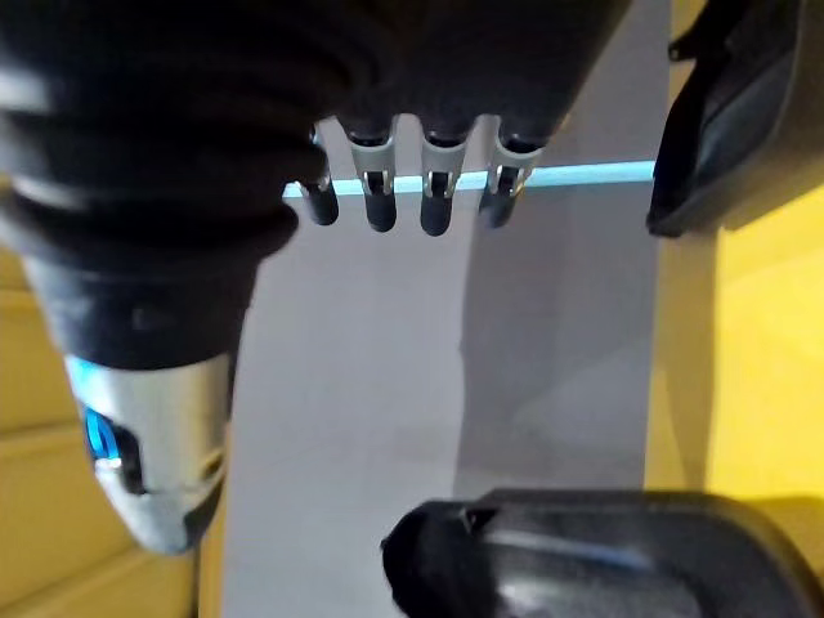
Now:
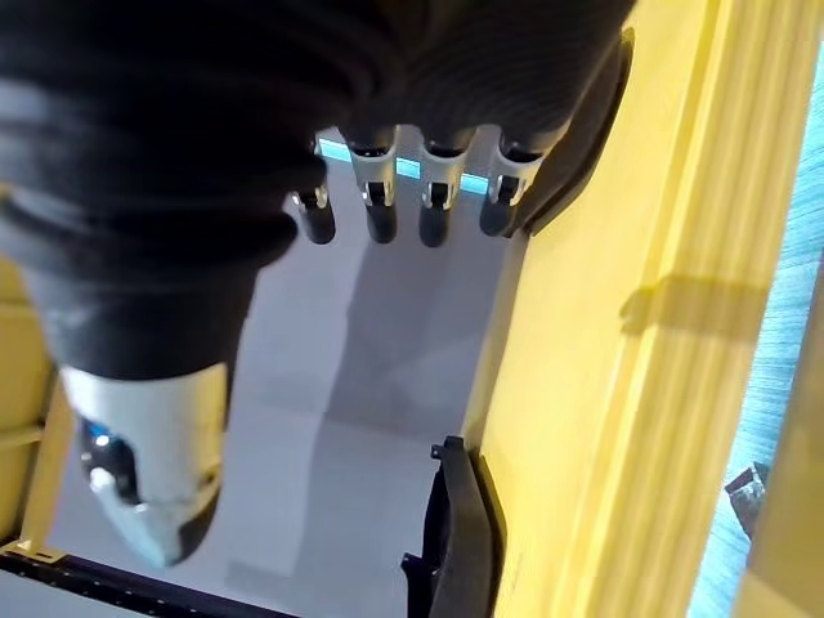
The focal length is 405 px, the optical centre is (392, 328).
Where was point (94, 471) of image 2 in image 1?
on the gripper
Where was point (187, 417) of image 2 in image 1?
on the gripper
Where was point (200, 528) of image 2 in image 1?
on the gripper
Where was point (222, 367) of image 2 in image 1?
on the gripper
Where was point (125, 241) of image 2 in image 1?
on the gripper
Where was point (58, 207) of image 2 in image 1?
on the gripper
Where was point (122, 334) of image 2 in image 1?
on the gripper
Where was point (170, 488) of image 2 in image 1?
on the gripper
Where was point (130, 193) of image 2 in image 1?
on the gripper
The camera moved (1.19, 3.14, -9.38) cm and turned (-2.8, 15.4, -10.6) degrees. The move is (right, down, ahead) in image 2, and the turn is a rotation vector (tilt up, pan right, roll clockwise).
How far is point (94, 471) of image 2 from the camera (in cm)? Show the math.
Match in image 1: it moves with the camera, so can't triangulate
Depth ≈ 8.6 cm
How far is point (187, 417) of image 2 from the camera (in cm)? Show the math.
Match in image 1: it moves with the camera, so can't triangulate
Depth ≈ 8.1 cm
